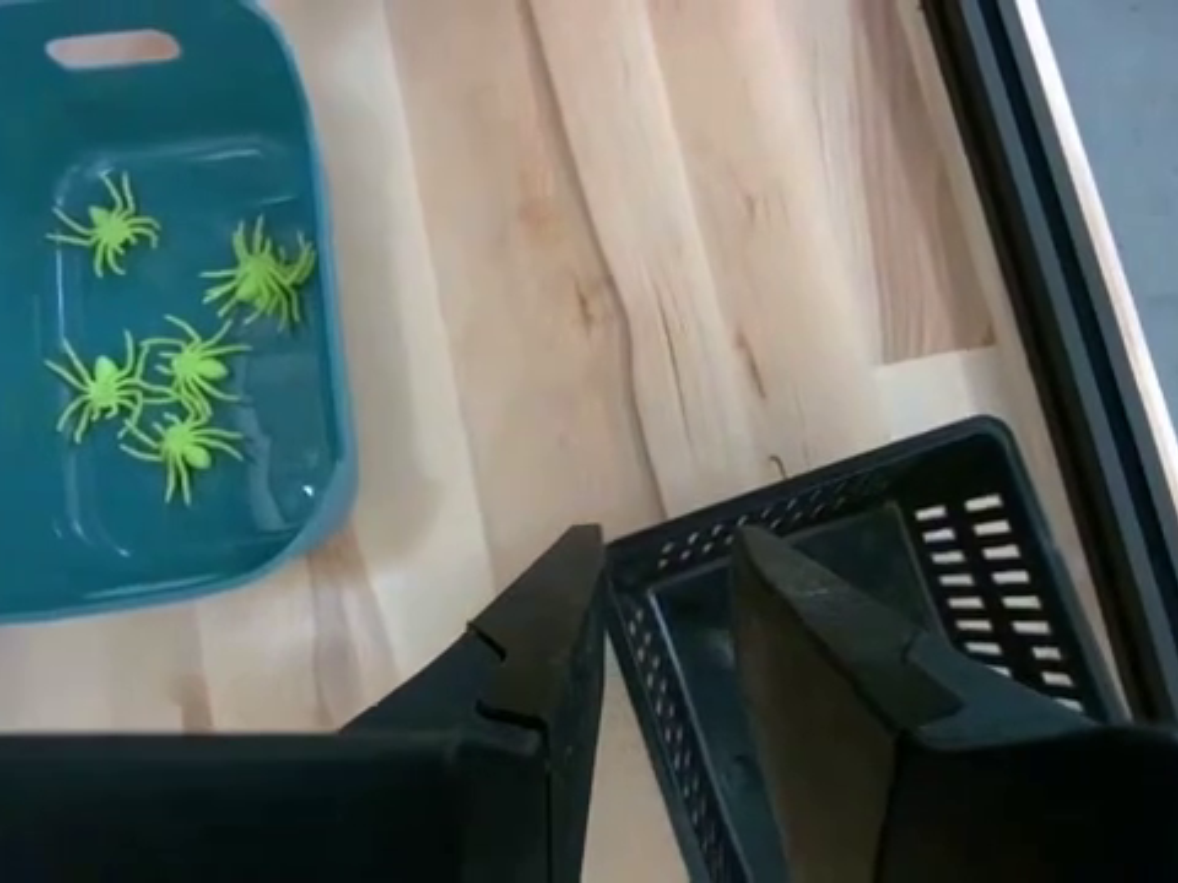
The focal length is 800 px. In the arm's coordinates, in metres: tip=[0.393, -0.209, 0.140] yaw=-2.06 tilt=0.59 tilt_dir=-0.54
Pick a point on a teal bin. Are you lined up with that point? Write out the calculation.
Teal bin: pixel (28, 528)
Spot straight below the gripper: (633, 597)
Gap right in the image ≈ -0.164 m
Gap up in the image ≈ 0.018 m
Image right, in the arm's axes = (cos(yaw), sin(yaw)) = (cos(-2.06), sin(-2.06)) = (-0.470, -0.883)
Image up, in the arm's axes = (-sin(yaw), cos(yaw)) = (0.883, -0.470)
Move = gap right · image right + gap up · image up = -0.164 · (-0.470, -0.883) + 0.018 · (0.883, -0.470) = (0.093, 0.136) m
Goal = tip + move = (0.393, -0.209) + (0.093, 0.136) = (0.486, -0.073) m
Distance to move = √(0.093² + 0.136²) = 0.165 m
Lined up (within 0.02 m)? 0.165 ≥ 0.02, so no
